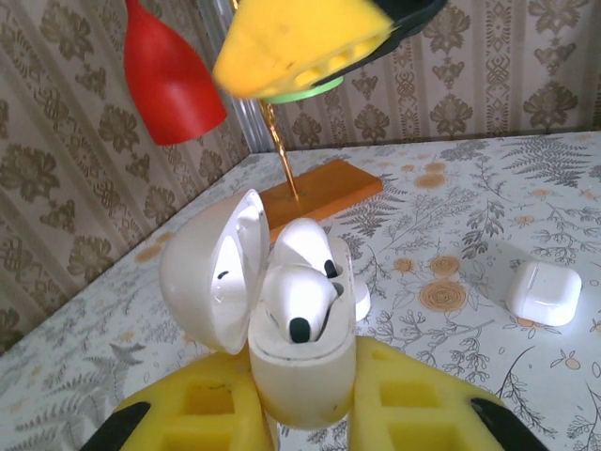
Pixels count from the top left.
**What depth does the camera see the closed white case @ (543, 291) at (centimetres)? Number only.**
27.0

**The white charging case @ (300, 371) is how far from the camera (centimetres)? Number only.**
6.0

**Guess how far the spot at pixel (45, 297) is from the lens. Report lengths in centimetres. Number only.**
46.7

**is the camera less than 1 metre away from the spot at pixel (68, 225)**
yes

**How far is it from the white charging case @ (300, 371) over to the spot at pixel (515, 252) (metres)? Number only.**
0.345

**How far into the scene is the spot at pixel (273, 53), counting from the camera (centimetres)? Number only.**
12.9

